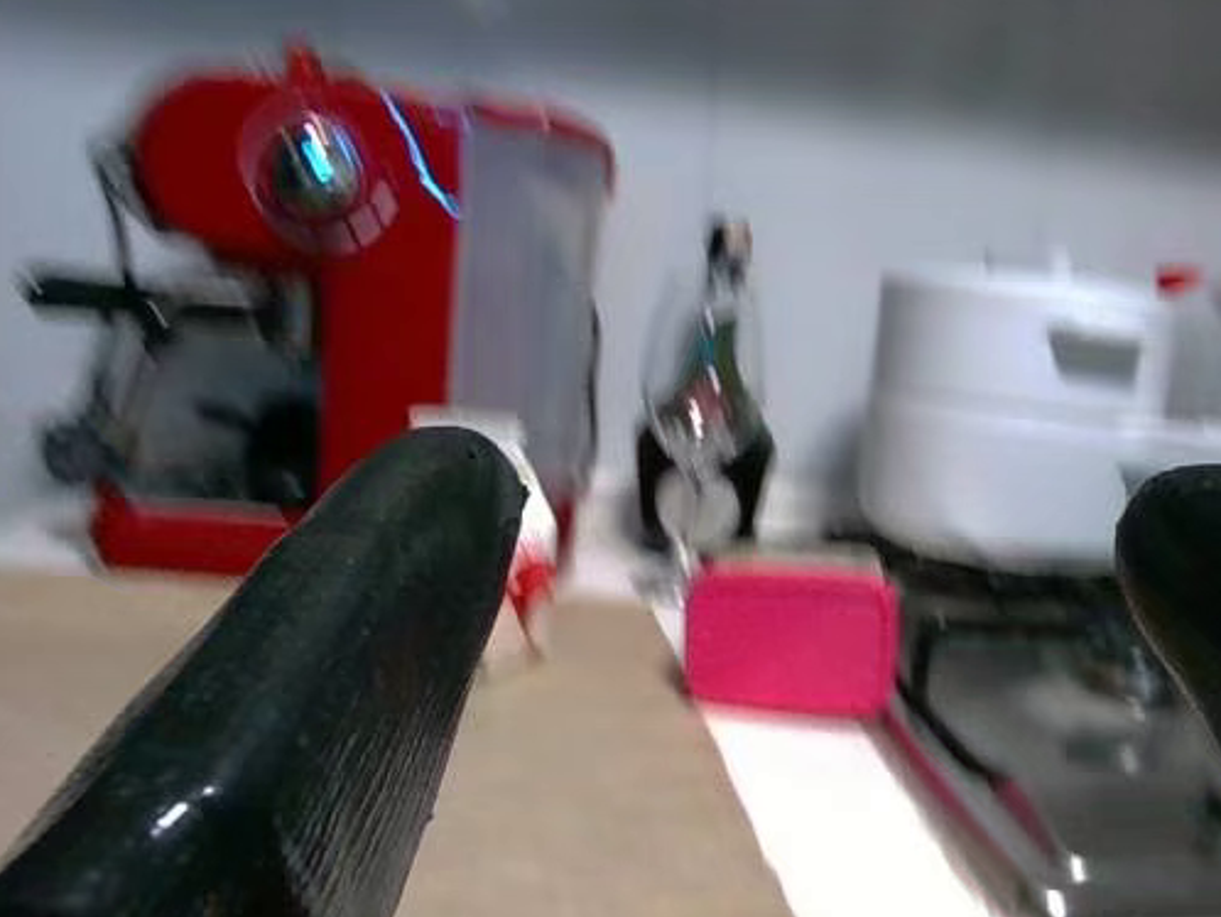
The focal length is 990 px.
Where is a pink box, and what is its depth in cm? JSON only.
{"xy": [788, 633], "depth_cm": 43.7}
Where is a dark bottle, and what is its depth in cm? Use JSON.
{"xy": [729, 248], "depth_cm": 69.7}
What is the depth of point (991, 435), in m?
0.587
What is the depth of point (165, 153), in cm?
50.6
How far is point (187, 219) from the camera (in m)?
0.509
